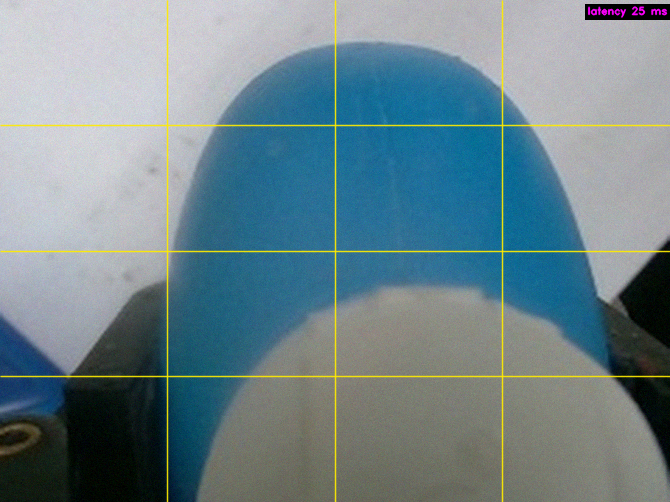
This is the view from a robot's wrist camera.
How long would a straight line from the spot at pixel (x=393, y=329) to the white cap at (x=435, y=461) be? 0.013 metres
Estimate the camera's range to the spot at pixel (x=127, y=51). Roughly 0.424 metres.
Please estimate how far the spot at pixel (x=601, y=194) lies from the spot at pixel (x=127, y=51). About 0.339 metres, straight-line.
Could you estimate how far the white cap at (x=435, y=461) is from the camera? Looks like 0.054 metres.
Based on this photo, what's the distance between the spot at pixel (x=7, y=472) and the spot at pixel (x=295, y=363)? That's roughly 0.035 metres.
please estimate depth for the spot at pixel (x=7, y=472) The spot at pixel (x=7, y=472) sits about 0.063 metres away.
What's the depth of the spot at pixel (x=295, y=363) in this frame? The camera is 0.060 metres from the spot at pixel (x=295, y=363).
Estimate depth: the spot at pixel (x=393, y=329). It's roughly 0.061 metres from the lens.
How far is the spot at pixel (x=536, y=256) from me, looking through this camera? About 0.075 metres.
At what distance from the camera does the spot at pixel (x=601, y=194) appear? The depth is 0.421 metres.
